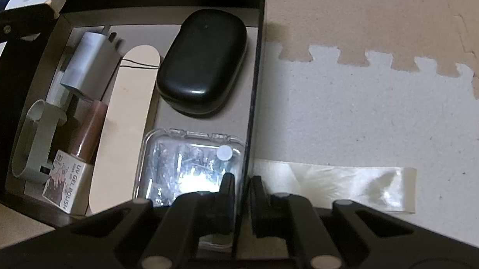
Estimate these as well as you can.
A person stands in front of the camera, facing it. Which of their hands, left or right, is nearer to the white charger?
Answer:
right
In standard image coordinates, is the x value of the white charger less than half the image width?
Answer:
yes
